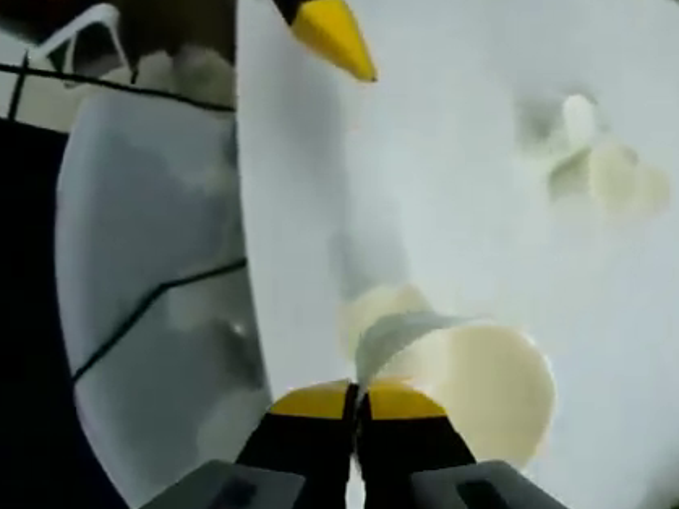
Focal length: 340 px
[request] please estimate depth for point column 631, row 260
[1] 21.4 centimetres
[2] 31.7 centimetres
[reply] 2
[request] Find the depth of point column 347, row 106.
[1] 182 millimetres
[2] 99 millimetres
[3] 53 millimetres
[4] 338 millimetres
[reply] 4
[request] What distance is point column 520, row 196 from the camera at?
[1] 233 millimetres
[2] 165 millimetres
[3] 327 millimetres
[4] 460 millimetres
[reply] 3
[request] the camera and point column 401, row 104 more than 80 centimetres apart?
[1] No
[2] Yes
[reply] 1
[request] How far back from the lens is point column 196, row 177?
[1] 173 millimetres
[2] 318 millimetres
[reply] 2
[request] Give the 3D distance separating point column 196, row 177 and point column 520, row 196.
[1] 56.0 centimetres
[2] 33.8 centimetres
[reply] 2
